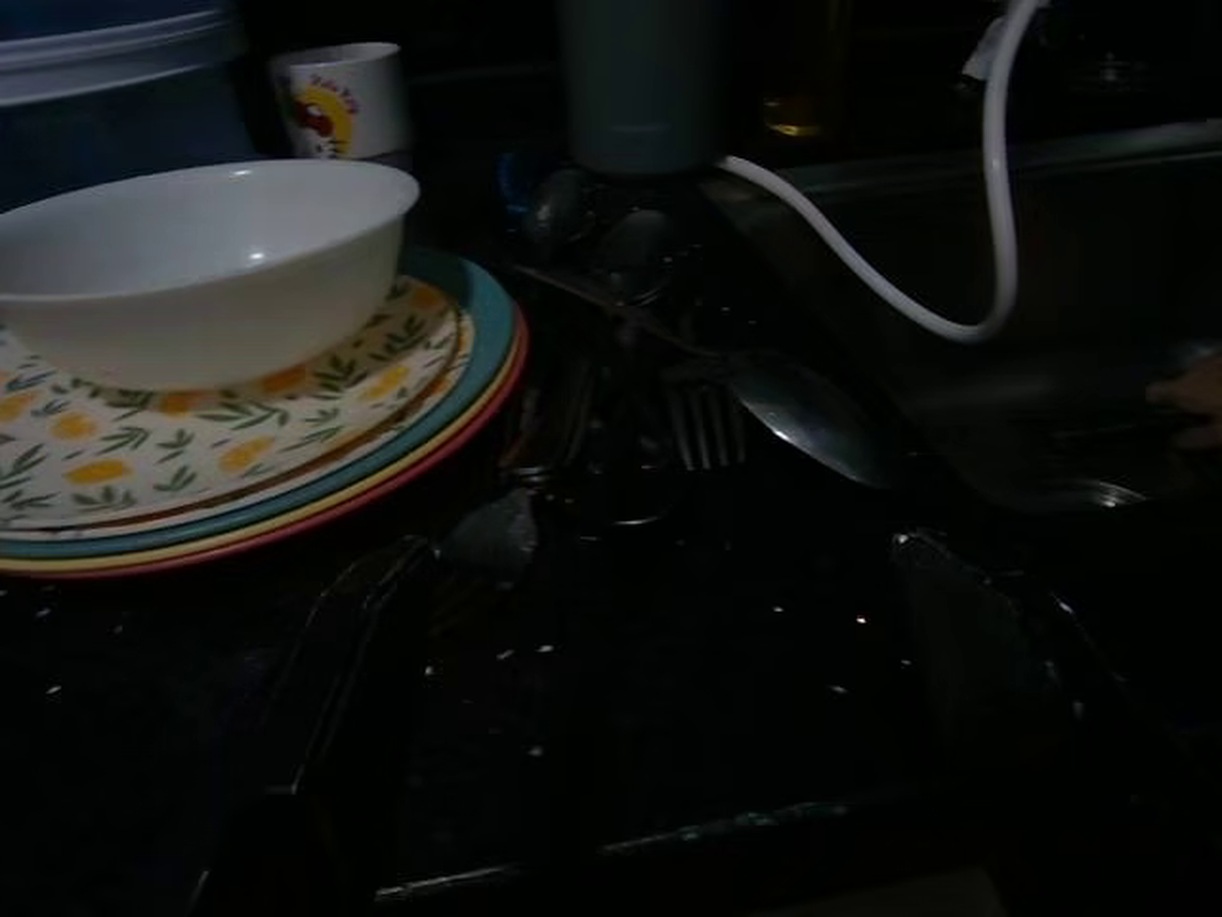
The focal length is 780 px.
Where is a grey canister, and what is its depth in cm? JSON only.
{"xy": [642, 58], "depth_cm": 45.2}
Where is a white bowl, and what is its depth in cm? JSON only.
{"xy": [155, 304], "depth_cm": 21.8}
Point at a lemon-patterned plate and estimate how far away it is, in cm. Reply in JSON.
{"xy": [90, 453], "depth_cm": 22.4}
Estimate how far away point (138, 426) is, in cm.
23.9
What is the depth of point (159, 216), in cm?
31.1
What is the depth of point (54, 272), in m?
0.282
